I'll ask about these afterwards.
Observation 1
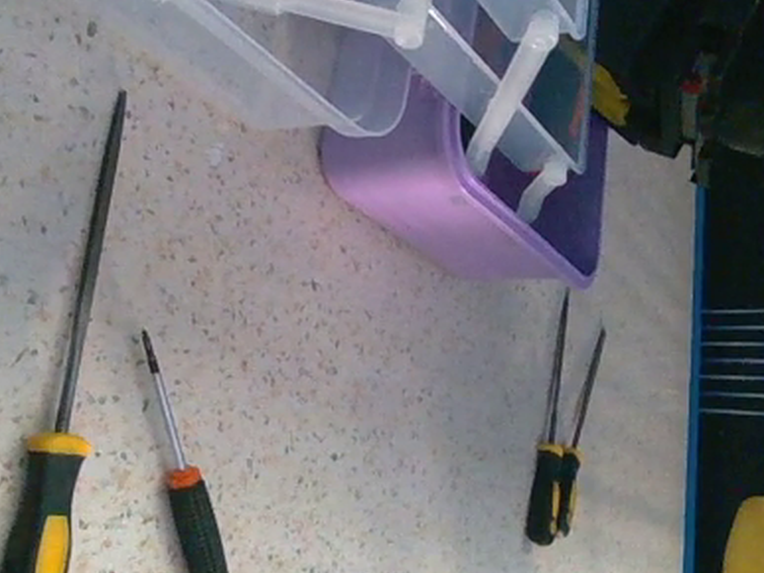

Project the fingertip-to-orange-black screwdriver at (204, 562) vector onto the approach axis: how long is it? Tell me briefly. The orange-black screwdriver at (204, 562): 11.5 cm.
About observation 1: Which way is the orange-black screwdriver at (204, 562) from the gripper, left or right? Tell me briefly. Left, as far as I can tell.
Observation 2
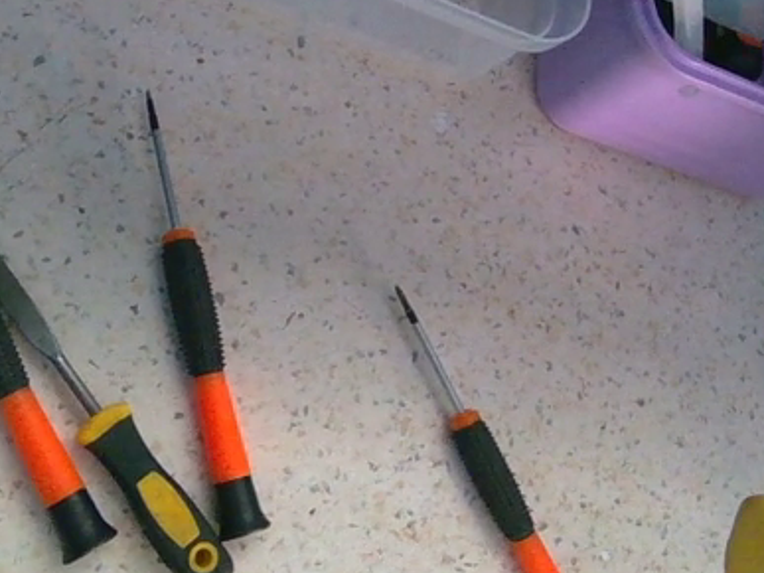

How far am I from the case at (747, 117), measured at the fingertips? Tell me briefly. Looks like 26.5 cm.
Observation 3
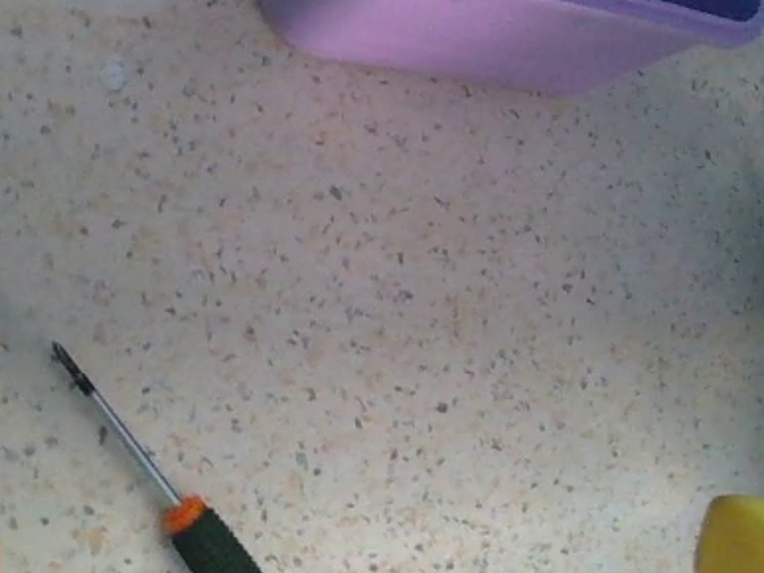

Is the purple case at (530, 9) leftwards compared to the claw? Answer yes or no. no
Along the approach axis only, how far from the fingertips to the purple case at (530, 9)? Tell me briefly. Roughly 14.1 cm.
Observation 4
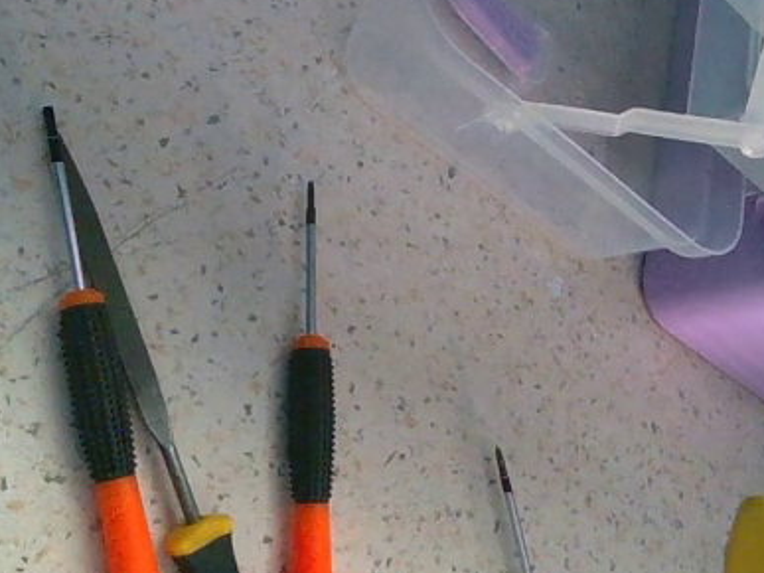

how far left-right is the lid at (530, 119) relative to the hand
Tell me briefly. Something like 5.6 cm to the right.
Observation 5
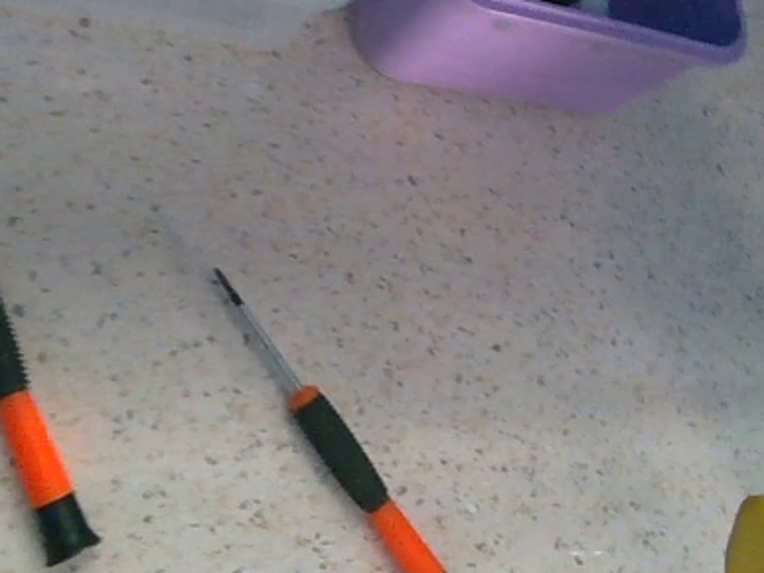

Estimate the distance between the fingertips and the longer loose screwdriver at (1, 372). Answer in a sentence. I'd put it at 15.6 cm.
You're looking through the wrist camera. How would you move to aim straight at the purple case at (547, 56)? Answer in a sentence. You'd go 7.7 cm to the right and 0.7 cm up.
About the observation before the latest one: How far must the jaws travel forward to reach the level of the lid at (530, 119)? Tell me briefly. About 15.9 cm.
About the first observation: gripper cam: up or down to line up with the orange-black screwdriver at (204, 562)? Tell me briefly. Down, in the image.
